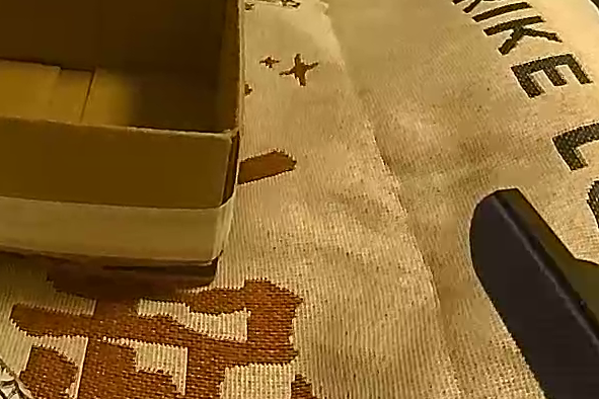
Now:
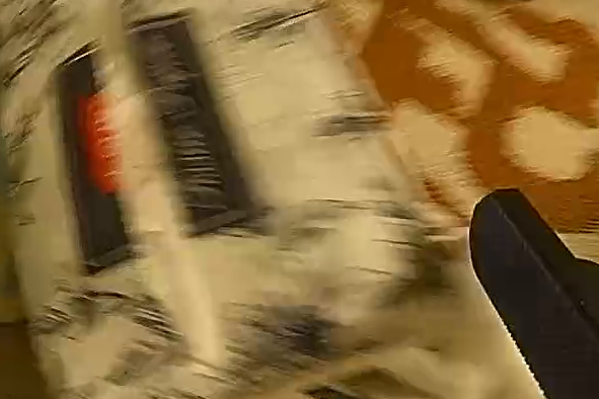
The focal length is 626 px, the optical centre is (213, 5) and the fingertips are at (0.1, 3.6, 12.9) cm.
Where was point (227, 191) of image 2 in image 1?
out of view
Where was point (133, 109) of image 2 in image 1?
out of view
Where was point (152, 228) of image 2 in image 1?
out of view
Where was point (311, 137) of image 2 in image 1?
out of view
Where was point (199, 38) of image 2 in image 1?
out of view
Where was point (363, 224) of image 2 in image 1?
out of view
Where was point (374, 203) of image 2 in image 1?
out of view
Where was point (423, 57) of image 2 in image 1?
[138, 360]
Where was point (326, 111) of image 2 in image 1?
out of view
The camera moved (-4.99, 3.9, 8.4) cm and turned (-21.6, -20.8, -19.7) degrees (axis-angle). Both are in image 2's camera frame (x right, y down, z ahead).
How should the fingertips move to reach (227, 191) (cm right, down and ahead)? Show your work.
Match in image 1: out of view, so can't triangulate
Estimated depth ~ 11.6 cm
Right of the camera ~ 0.3 cm
Down from the camera ~ 3.6 cm
Offset = (right, down, depth) - fingertips = (0.3, 3.6, 11.6) - (0.1, 3.6, 12.9) = (0.2, 0.0, -1.3) cm
If I closed now, would that point be between the fingertips? yes
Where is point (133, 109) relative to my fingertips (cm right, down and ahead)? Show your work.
Match in image 1: out of view, so can't triangulate
Estimated depth ~ 12.9 cm
Right of the camera = (x - centre x) * depth / focal length = (133 - 213) * 12.9 / 626 = -1.6 cm
Down from the camera = (y - centre y) * depth / focal length = (109 - 5) * 12.9 / 626 = 2.1 cm
Offset = (right, down, depth) - fingertips = (-1.6, 2.1, 12.9) - (0.1, 3.6, 12.9) = (-1.7, -1.5, 0.0) cm
If I closed now, would that point be between the fingertips? maybe
